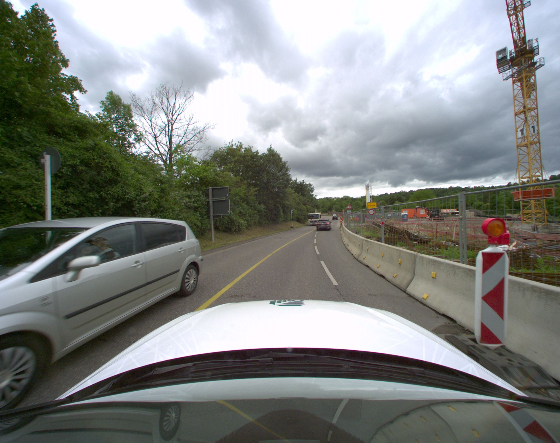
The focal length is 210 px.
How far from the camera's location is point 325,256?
8863 millimetres

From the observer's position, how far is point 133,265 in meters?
2.92

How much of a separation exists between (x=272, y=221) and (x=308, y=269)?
24.0 m

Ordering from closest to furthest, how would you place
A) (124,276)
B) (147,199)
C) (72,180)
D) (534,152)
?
(124,276) → (72,180) → (147,199) → (534,152)

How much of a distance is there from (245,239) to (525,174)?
4362 cm

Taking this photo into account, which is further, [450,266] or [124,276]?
[450,266]

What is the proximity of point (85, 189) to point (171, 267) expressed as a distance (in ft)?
17.6

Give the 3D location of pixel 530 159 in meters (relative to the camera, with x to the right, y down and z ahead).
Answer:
(35.98, -8.76, 30.51)

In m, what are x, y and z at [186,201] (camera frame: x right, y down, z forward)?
(-5.64, -1.06, 12.12)

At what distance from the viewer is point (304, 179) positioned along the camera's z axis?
60.2 m

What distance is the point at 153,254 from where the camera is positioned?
130 inches

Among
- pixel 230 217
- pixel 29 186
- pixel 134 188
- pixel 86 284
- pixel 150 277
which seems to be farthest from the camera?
pixel 230 217

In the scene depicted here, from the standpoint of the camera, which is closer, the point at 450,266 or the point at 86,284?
the point at 86,284

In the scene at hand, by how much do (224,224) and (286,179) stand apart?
41.8 ft

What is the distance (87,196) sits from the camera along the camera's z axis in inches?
267

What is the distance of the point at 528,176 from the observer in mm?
30905

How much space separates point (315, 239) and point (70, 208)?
13.3m

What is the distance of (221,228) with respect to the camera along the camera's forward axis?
53.8 ft

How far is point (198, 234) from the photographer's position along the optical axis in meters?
4.87

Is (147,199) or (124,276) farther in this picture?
(147,199)

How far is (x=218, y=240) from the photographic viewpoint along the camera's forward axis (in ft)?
47.0

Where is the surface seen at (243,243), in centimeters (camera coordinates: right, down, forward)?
(-273, 152, 1425)

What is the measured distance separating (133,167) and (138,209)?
1.88 metres
